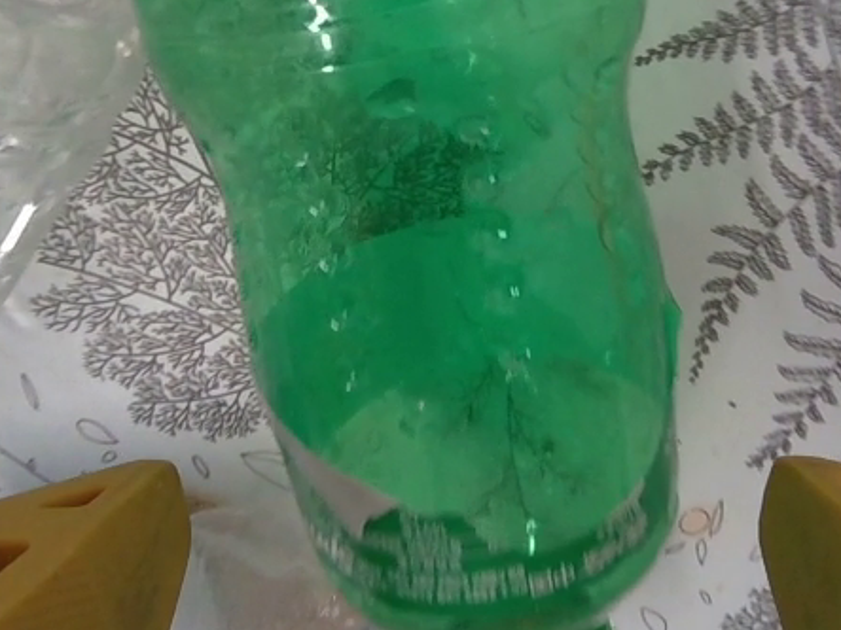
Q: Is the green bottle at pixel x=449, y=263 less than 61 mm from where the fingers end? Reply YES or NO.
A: YES
